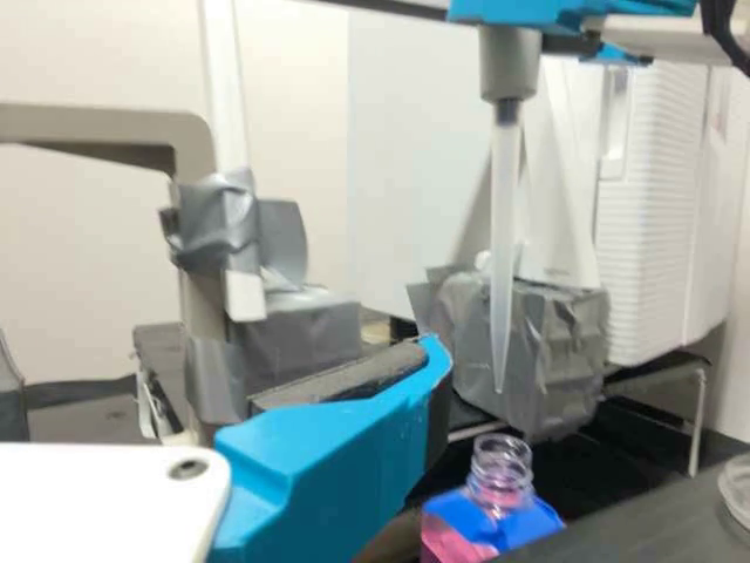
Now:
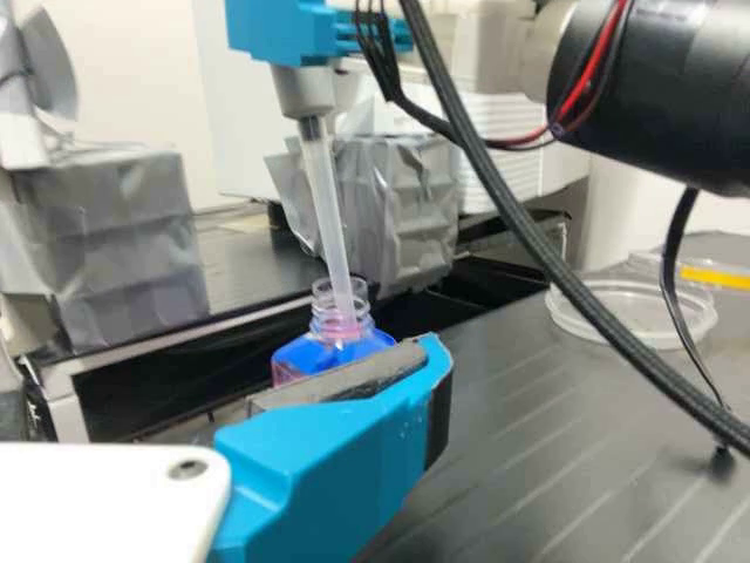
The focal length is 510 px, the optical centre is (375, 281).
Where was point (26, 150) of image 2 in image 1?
[251, 305]
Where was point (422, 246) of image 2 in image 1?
[566, 397]
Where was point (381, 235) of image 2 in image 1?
[528, 384]
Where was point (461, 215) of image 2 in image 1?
[606, 364]
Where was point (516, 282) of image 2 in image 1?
[642, 422]
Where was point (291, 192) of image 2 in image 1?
[427, 319]
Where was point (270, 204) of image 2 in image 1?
[393, 318]
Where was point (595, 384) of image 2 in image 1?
out of view
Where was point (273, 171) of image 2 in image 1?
[413, 298]
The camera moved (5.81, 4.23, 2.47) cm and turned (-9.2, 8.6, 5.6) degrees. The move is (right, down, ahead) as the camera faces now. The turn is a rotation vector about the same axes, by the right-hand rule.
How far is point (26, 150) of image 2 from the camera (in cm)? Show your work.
Match in image 1: (251, 305)
Lens distortion: small
Corrected for the turn = (251, 305) rotated by (9.2, -8.6, -5.6) degrees = (165, 239)
Disparity in x = 165 - 26 = 139 px
Pixels from centre = 165 - 375 = -210 px
Depth = (focal length × move right - pixels from centre × move ahead) / disparity = (510 × 5.81 - (-210) × 2.47) / 139 = (2963.1 - (-518.7)) / 139 = 3481.8 / 139 = 25.0 cm
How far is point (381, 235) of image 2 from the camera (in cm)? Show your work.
Match in image 1: (528, 384)
Lens distortion: small
Corrected for the turn = (528, 384) rotated by (9.2, -8.6, -5.6) degrees = (451, 288)
Disparity in x = 451 - 381 = 70 px
Pixels from centre = 451 - 375 = 76 px
Depth = (focal length × move right - pixels from centre × move ahead) / disparity = (510 × 5.81 - 76 × 2.47) / 70 = (2963.1 - 187.72) / 70 = 2775.38 / 70 = 39.6 cm
